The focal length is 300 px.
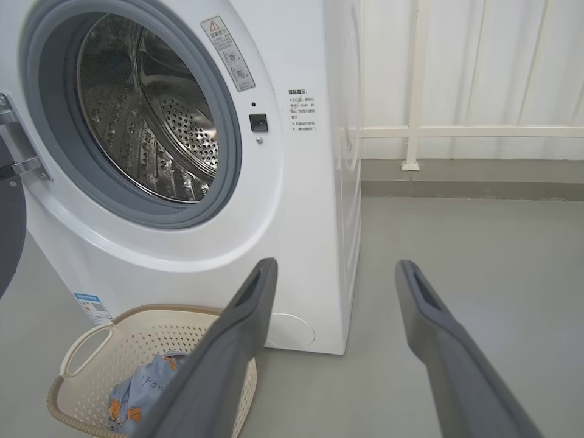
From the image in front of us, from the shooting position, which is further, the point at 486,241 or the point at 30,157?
the point at 486,241

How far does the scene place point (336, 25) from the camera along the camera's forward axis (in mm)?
315

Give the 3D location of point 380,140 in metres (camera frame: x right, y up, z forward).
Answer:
(0.350, 0.312, 1.158)

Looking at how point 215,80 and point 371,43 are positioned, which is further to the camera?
point 371,43

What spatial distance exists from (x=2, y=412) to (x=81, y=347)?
271 mm

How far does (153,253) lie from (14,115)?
0.922ft

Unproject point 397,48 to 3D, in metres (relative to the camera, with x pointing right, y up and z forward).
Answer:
(0.356, 0.577, 0.974)

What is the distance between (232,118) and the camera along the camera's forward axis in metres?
0.384

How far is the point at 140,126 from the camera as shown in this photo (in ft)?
2.002

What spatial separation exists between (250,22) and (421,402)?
0.593 metres

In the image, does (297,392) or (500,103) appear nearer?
(297,392)

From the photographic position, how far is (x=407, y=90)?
3.366 feet

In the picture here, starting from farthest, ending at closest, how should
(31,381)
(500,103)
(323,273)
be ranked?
(500,103) > (31,381) > (323,273)

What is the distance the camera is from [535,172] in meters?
1.015

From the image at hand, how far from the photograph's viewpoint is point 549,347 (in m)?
0.515

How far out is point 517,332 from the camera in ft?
1.816

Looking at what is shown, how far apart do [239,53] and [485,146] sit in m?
1.139

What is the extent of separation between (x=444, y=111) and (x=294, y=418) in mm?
1062

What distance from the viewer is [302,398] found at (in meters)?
0.521

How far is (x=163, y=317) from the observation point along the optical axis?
59.1cm

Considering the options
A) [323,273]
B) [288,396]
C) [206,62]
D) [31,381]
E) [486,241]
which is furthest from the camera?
[486,241]

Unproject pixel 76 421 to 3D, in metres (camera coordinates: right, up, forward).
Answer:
(-0.283, -0.268, 0.412)

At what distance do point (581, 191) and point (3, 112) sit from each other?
1.500 metres
